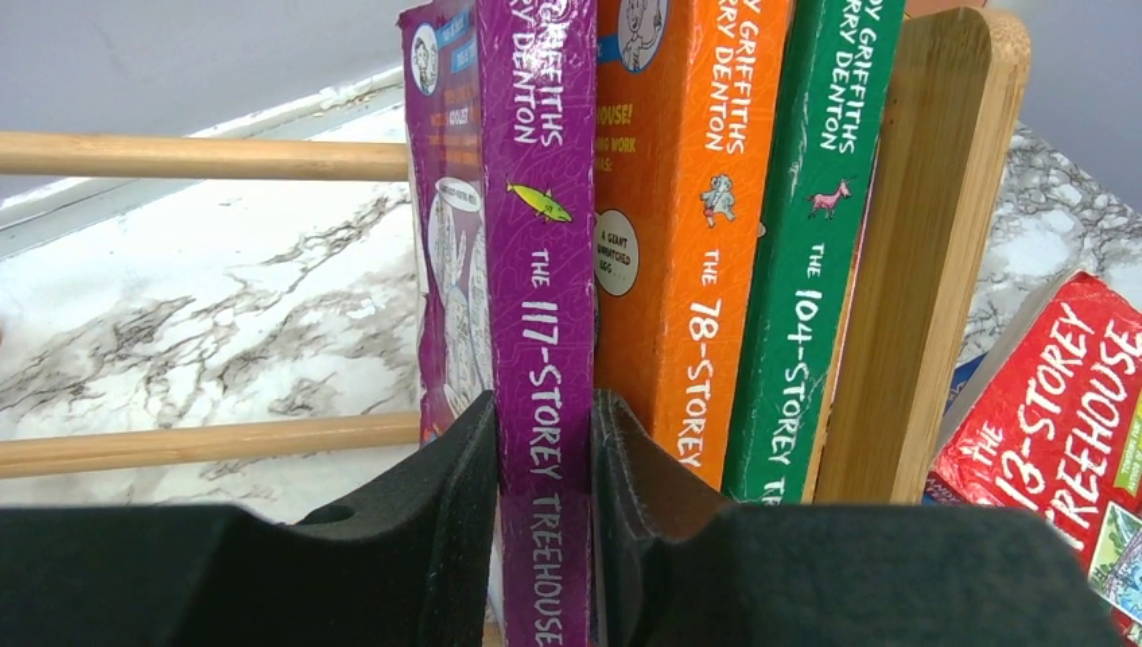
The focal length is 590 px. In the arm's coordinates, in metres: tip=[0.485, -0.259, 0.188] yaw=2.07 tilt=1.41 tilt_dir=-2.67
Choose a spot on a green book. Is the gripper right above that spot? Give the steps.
Green book: at (842, 33)
Where the gripper would land: (547, 403)
Offset right in the picture: about 0.049 m
Offset up in the picture: about 0.054 m
Picture right, in the arm's axes = (cos(yaw), sin(yaw)) = (cos(2.07), sin(2.07)) = (-0.479, 0.878)
Picture up, in the arm's axes = (-sin(yaw), cos(yaw)) = (-0.878, -0.479)
Move = offset right * picture right + offset up * picture up = 0.049 * (-0.479, 0.878) + 0.054 * (-0.878, -0.479) = (-0.071, 0.017) m
Goal = tip + move = (0.485, -0.259) + (-0.071, 0.017) = (0.414, -0.242) m
Length of the move = sqrt((-0.071)^2 + 0.017^2) = 0.073 m
Lined up (within 0.02 m)? 0.073 >= 0.02, so no
